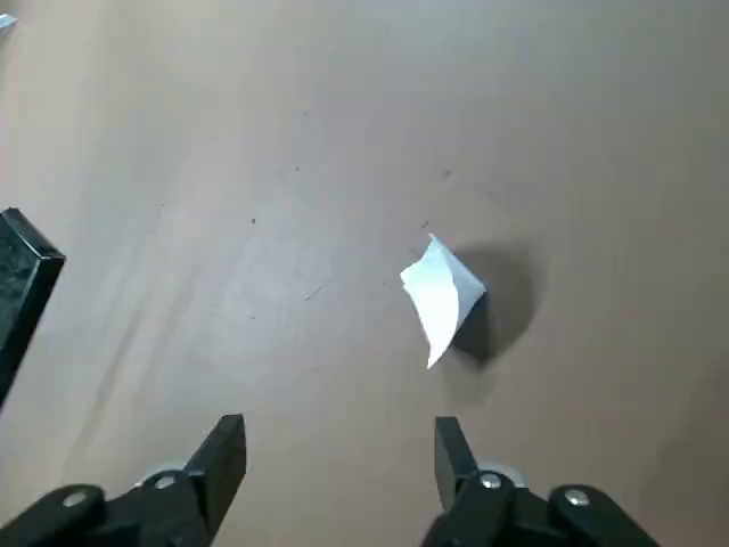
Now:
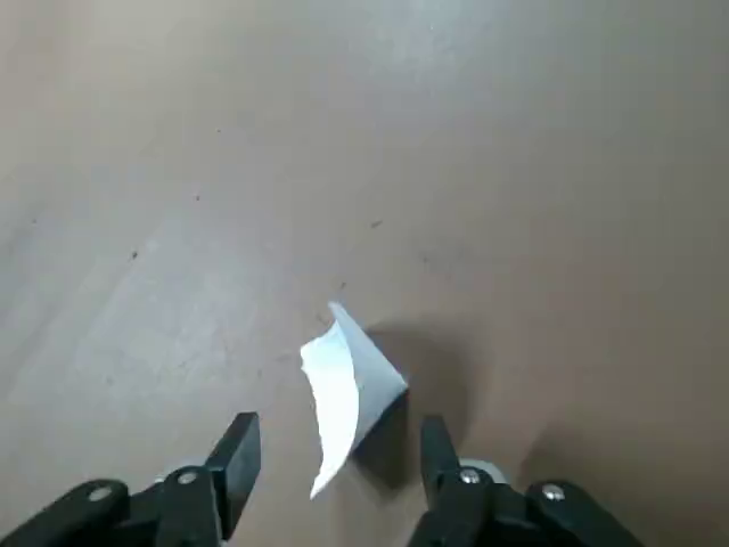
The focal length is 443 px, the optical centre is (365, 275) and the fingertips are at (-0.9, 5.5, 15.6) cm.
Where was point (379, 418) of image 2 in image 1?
[468, 313]
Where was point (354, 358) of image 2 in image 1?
[452, 272]
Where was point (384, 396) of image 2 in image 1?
[470, 297]
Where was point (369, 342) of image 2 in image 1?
[456, 260]
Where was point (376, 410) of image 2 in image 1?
[466, 308]
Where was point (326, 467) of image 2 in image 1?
[434, 350]
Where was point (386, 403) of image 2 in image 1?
[472, 303]
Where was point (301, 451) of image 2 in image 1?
[411, 345]
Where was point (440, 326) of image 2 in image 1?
[508, 243]
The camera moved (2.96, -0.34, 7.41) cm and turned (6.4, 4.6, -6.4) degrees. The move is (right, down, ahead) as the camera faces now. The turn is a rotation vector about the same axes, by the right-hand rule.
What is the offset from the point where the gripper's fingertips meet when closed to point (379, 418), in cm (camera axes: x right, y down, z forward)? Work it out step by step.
Match in image 1: (468, 313)
Lens distortion: small
Without the rotation = (468, 313) rotated by (-6.4, -4.6, 6.4) degrees = (425, 372)
Parallax in x = 425 - 379 = 46 px
Pixels from centre = 425 - 365 = 60 px
Depth = (focal length × move right - pixels from centre × move ahead) / parallax = (443 × 2.96 - 60 × 7.41) / 46 = (1311.28 - 444.6) / 46 = 866.68 / 46 = 18.8 cm
Right of the camera = (x - centre x) × depth / focal length = (379 - 365) × 18.8 / 443 = 0.6 cm
Down from the camera = (y - centre y) × depth / focal length = (418 - 275) × 18.8 / 443 = 6.1 cm
Offset = (right, down, depth) - fingertips = (0.6, 6.1, 18.8) - (-0.9, 5.5, 15.6) = (1.5, 0.6, 3.2) cm
Between the fingers? no
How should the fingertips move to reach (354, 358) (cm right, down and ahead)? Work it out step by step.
Match in image 1: (452, 272)
Lens distortion: small
Without the rotation = (452, 272) rotated by (-6.4, -4.6, 6.4) degrees = (413, 329)
Parallax in x = 413 - 354 = 59 px
Pixels from centre = 413 - 365 = 48 px
Depth = (focal length × move right - pixels from centre × move ahead) / parallax = (443 × 2.96 - 48 × 7.41) / 59 = (1311.28 - 355.68) / 59 = 955.6 / 59 = 16.2 cm
Right of the camera = (x - centre x) × depth / focal length = (354 - 365) × 16.2 / 443 = -0.4 cm
Down from the camera = (y - centre y) × depth / focal length = (358 - 275) × 16.2 / 443 = 3.0 cm
Offset = (right, down, depth) - fingertips = (-0.4, 3.0, 16.2) - (-0.9, 5.5, 15.6) = (0.5, -2.5, 0.6) cm
Between the fingers? no
